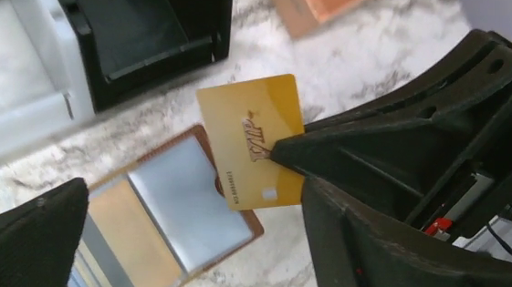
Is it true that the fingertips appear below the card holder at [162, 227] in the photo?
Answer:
No
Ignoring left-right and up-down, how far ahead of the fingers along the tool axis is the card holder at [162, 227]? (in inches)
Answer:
2.2 inches
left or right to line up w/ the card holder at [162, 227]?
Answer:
Left
